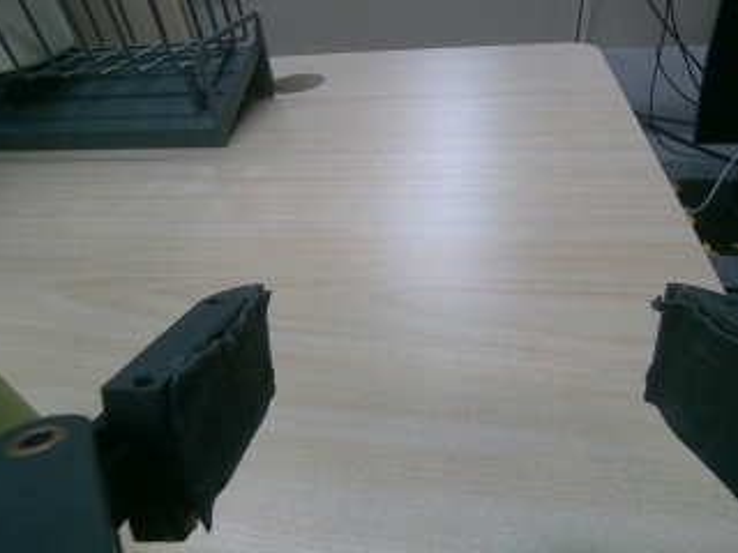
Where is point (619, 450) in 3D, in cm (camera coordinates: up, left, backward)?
(-4.8, -6.9, -13.3)

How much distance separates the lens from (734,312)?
0.076m

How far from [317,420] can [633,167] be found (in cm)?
20.9

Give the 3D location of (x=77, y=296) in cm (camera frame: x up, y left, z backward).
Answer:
(-0.8, 12.3, -22.3)

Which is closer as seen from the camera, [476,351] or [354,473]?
[354,473]

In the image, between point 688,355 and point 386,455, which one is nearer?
point 688,355

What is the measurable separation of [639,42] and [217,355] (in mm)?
1673

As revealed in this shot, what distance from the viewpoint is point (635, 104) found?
1483 millimetres

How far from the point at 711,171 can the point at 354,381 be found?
1547mm

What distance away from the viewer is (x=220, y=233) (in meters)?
0.250

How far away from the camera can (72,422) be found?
2.54 inches

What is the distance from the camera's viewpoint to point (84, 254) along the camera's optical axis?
0.250 meters

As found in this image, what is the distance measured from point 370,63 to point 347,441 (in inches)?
15.26

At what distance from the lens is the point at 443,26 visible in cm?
145.2

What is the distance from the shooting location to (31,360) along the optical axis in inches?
7.67

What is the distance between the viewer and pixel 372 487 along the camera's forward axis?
136mm

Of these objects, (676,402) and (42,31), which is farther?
(42,31)

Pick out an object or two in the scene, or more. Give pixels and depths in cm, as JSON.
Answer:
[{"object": "basket", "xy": [100, 97], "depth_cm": 36.7}]
